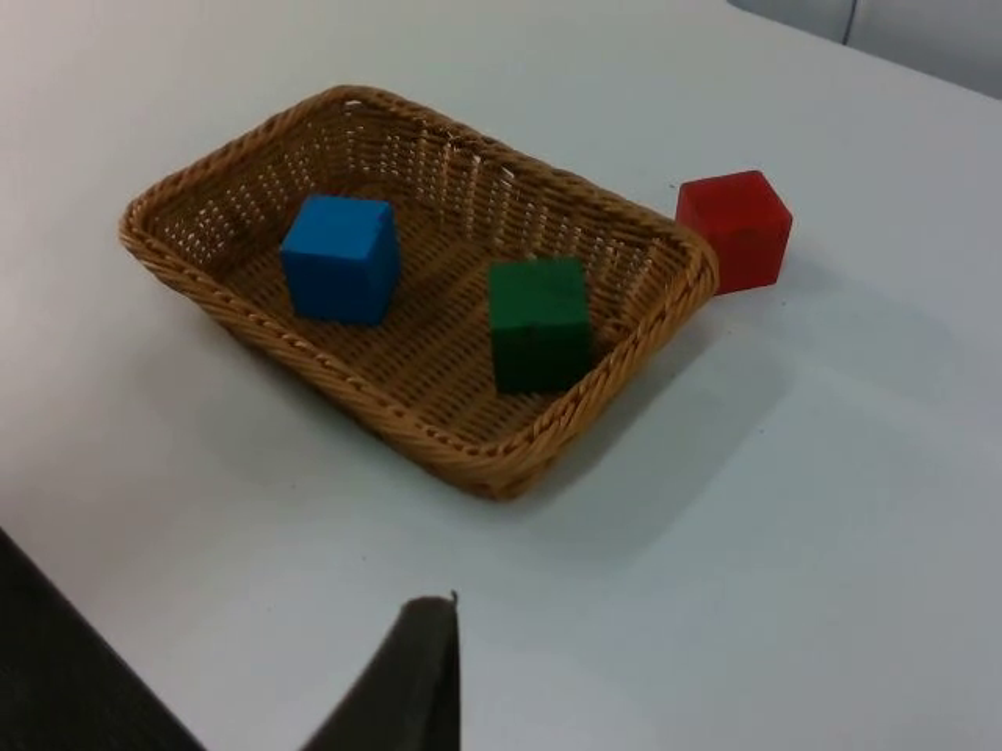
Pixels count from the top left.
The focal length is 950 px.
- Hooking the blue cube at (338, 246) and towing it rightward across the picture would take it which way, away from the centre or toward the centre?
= toward the centre
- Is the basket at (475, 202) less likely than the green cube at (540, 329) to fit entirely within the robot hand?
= yes
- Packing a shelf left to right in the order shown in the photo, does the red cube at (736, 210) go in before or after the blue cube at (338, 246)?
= after
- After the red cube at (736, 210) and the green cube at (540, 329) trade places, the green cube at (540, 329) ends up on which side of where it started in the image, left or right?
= right
